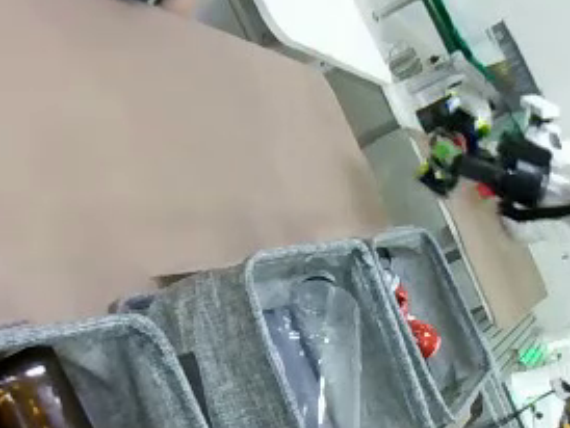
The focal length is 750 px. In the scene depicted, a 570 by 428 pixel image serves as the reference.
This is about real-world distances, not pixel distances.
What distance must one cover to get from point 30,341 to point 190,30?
1.951 ft

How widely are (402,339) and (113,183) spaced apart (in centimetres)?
31.1

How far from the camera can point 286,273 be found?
0.666 meters

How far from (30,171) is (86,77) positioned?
14.5 cm

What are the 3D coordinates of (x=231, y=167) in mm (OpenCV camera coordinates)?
(-55, -50, 788)

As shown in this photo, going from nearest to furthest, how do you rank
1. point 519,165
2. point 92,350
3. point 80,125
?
point 92,350 → point 80,125 → point 519,165

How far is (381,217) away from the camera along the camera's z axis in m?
1.156

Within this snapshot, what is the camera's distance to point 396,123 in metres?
1.946

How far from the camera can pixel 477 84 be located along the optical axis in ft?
8.019

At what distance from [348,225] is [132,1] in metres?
0.418

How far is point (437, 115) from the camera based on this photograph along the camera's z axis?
91.50 inches

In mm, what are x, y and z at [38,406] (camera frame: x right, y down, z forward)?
(-116, 87, 332)

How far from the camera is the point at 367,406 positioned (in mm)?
713

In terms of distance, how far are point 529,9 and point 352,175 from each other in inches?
116.01

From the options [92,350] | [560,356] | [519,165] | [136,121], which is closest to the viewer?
[92,350]

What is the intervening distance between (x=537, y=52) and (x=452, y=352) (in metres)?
2.996

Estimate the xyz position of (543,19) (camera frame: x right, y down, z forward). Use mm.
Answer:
(1292, -1017, 3605)

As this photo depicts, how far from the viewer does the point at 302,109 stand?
106.4cm

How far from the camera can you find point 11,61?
1.808 ft

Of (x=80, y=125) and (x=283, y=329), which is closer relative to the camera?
(x=80, y=125)

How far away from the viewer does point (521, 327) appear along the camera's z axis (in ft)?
7.410

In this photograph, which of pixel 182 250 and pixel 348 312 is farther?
pixel 348 312
